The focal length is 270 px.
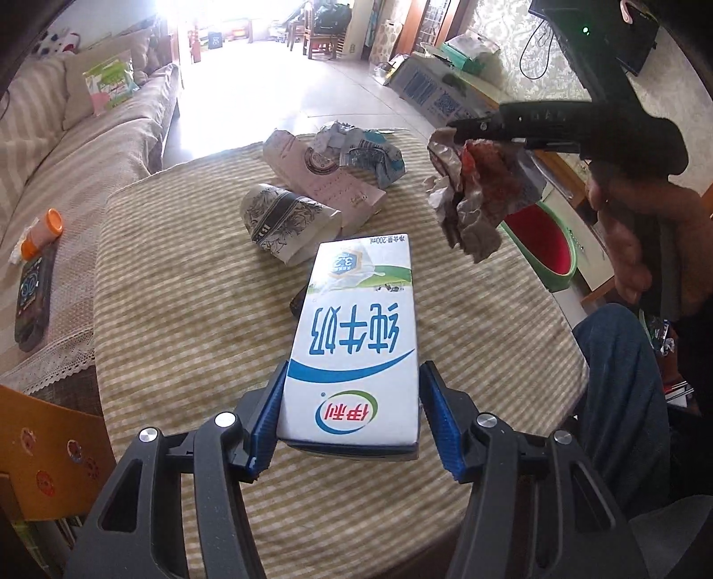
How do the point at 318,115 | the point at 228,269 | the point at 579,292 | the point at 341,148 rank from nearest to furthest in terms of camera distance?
the point at 228,269 < the point at 341,148 < the point at 579,292 < the point at 318,115

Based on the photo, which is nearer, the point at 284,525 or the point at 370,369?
the point at 370,369

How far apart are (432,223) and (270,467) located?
318mm

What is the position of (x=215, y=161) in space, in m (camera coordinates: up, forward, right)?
(0.200, 0.322, -0.204)

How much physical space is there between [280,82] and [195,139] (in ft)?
3.182

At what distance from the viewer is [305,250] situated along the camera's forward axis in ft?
0.841

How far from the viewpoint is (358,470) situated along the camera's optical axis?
0.188 meters

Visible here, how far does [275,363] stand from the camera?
8.57 inches

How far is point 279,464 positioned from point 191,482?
81mm

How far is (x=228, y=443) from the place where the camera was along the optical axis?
66 millimetres

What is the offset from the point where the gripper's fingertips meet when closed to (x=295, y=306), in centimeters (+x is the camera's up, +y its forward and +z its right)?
(2.9, 10.9, -5.5)

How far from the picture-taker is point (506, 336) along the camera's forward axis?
273mm

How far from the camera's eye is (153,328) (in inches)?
8.10

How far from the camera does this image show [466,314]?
0.903ft

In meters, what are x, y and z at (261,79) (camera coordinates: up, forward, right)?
(1.726, 1.520, -0.747)

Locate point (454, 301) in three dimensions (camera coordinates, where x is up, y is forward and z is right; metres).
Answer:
(-0.001, 0.280, 0.104)

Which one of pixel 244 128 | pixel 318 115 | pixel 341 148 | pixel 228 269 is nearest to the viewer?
pixel 228 269

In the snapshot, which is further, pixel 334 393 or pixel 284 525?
pixel 284 525

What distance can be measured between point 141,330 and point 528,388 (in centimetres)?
40.3

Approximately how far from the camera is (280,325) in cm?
23.4

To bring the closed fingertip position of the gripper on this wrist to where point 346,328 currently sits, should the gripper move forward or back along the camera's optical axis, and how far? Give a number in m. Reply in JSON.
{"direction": "back", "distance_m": 0.022}

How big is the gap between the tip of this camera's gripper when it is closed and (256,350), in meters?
0.124

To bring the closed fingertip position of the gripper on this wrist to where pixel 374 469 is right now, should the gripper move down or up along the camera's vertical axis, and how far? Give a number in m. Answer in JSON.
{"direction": "down", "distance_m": 0.101}

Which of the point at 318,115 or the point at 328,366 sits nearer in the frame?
the point at 328,366

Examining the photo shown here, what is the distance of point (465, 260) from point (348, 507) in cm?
28.8

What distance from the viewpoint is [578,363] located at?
0.901ft
